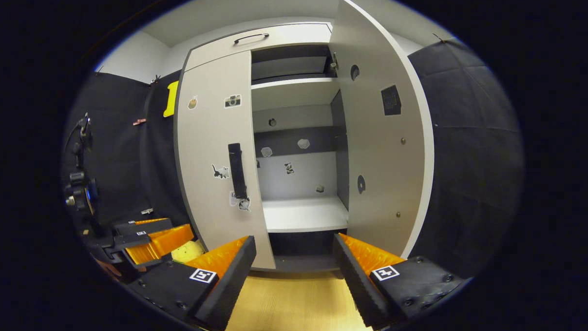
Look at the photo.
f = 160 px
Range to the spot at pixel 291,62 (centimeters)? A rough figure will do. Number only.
47

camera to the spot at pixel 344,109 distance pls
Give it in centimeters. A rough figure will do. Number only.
34

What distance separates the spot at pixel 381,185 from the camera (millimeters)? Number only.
197

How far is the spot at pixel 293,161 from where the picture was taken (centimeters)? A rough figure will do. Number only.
63

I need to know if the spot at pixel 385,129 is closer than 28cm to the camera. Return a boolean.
true

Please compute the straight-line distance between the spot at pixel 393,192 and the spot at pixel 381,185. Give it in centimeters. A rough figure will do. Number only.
3

